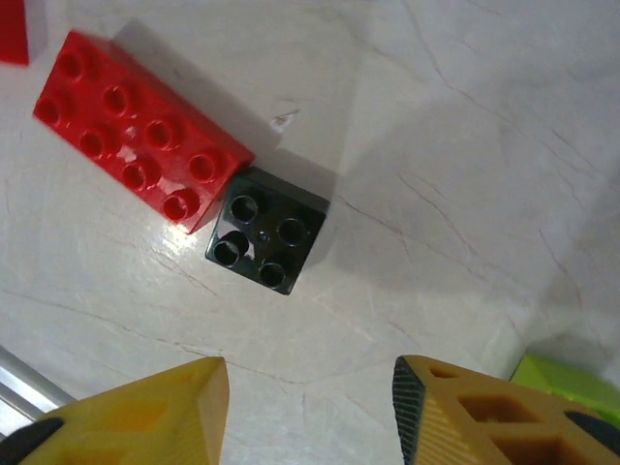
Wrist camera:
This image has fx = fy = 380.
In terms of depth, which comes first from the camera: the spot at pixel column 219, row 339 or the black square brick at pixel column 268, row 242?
The black square brick at pixel column 268, row 242 is in front.
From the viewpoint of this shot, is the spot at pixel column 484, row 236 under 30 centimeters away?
Yes.
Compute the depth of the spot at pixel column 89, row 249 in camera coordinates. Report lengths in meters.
The spot at pixel column 89, row 249 sits about 0.155 meters away.
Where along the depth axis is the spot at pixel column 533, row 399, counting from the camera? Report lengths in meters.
Close to 0.067 meters.
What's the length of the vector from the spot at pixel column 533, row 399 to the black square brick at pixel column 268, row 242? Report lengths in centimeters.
Just about 8.0 centimeters.
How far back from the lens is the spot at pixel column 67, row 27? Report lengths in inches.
5.1 inches from the camera.
